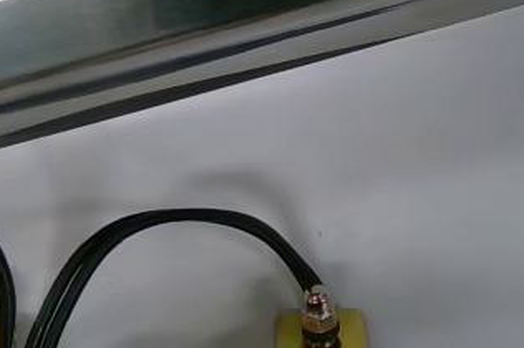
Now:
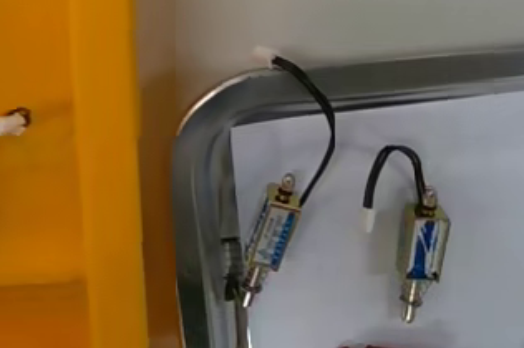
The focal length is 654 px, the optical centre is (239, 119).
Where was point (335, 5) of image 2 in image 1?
out of view
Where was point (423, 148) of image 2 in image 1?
[294, 183]
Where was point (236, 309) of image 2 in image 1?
out of view
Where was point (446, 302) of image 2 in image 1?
out of view
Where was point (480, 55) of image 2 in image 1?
out of view
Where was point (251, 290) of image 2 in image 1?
out of view
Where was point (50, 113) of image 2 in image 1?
out of view
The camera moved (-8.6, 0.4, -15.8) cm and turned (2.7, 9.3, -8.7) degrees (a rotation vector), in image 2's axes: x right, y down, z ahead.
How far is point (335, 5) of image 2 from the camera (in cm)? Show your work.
Same point in image 1: out of view, so can't triangulate
Depth by eye ≈ 24.9 cm
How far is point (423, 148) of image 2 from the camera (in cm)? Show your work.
Same point in image 1: (294, 183)
Lens distortion: small
Corrected for the turn = (294, 183) rotated by (-2.7, -9.3, 8.7) degrees = (175, 214)
Shift in x = 175 - 423 = -248 px
Pixels from centre = 175 - 239 = -64 px
Depth = (focal length × move right - pixels from centre × move ahead) / shift = (654 × (-8.6) - (-64) × (-15.8)) / (-248) = (-5624.4 - 1011.2) / (-248) = -6635.6 / (-248) = 26.8 cm
